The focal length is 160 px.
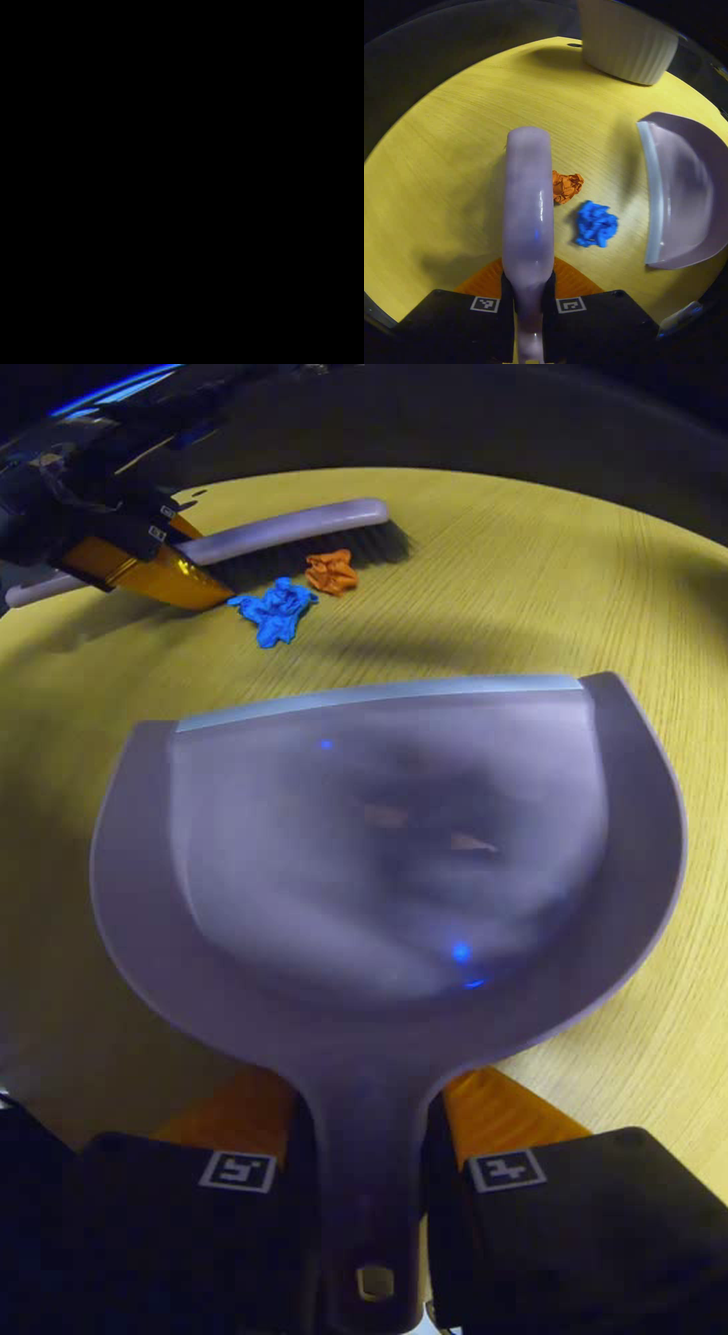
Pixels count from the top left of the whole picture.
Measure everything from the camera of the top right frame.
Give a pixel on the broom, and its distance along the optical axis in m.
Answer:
(527,202), 0.103 m

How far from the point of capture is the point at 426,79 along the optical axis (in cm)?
15.4

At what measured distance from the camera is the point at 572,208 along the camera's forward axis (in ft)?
0.481

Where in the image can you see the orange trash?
(566, 186)

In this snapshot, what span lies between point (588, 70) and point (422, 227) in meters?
0.359

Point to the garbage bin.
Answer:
[627, 40]

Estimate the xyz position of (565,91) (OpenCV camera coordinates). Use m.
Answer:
(0.031, -0.141, 0.190)

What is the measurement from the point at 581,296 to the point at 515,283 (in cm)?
4.4

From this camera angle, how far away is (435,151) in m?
0.150

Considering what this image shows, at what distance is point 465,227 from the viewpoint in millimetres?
131

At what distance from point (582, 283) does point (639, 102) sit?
28.2 centimetres

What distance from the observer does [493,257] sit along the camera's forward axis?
125mm

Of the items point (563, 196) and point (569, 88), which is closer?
point (563, 196)

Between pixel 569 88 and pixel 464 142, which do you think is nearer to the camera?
pixel 464 142

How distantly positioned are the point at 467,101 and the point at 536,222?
0.199 m

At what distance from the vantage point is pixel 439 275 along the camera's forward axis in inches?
4.44

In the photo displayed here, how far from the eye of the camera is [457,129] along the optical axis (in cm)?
16.1

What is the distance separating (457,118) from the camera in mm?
166

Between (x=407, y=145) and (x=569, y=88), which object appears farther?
(x=569, y=88)

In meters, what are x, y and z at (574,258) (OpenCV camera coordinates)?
(0.029, 0.080, 0.134)
